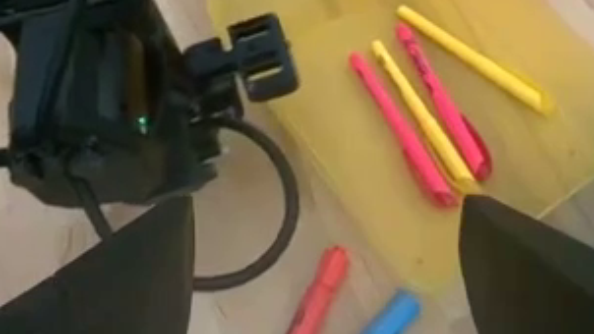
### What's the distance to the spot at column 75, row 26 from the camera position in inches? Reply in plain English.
Maybe 9.9 in.

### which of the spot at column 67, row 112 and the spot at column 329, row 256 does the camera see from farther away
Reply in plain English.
The spot at column 329, row 256, it's more distant.

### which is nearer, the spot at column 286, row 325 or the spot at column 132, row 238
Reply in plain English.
The nearer one is the spot at column 132, row 238.

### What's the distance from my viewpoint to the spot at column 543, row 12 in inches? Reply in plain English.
The camera is 16.8 in from the spot at column 543, row 12.

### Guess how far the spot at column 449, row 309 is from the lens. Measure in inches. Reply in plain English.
The depth is 16.7 in.

